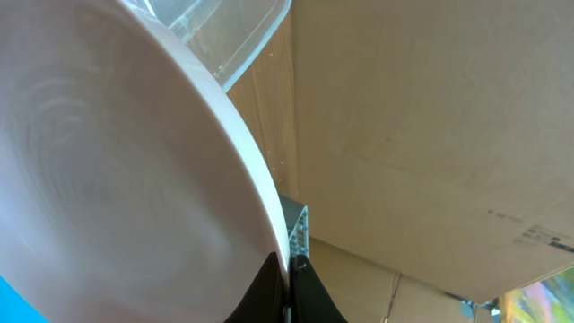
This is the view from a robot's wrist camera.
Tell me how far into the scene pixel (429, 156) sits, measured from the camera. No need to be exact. 0.68 metres.
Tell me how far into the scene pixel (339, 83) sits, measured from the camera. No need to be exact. 0.64 metres.
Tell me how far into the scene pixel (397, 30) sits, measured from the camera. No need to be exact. 0.50 metres.
